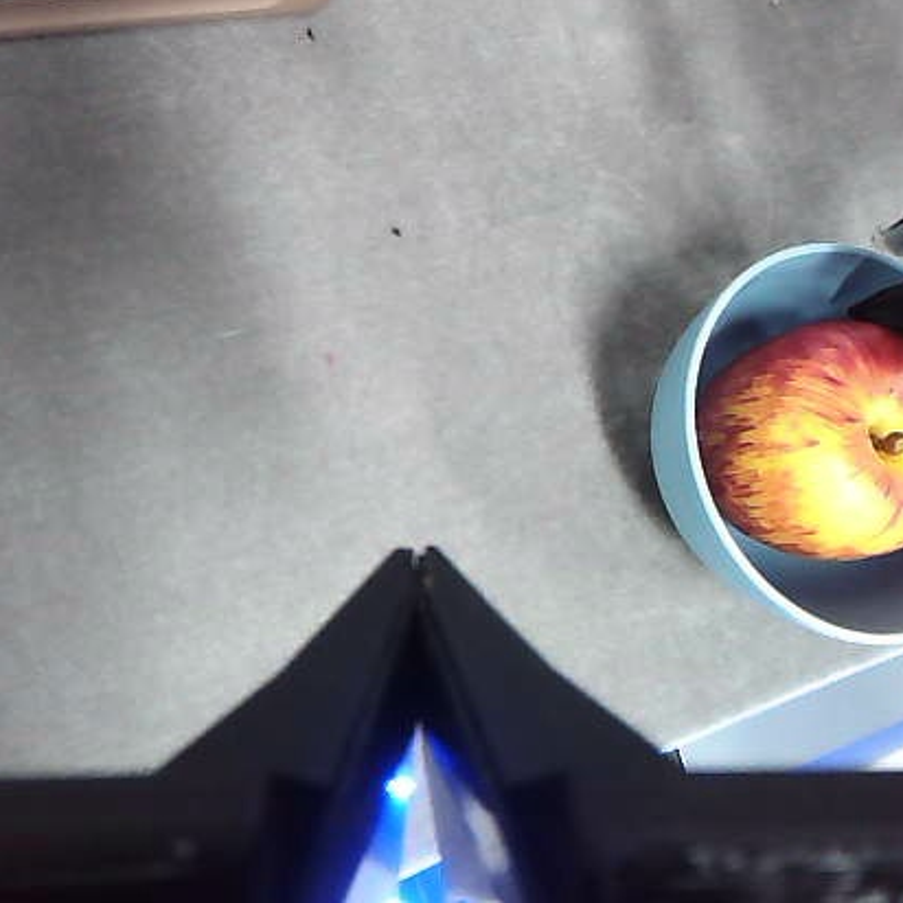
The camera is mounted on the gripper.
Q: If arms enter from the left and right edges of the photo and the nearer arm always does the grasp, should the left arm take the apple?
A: No
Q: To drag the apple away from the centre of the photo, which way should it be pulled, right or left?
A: Right
